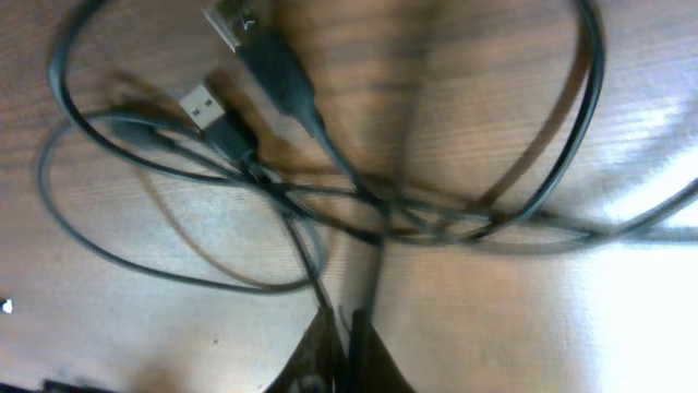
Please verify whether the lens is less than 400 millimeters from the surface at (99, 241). yes
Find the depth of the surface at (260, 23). around 113 millimeters
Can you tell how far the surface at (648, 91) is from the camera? around 93 millimeters
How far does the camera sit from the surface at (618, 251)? around 124 millimeters
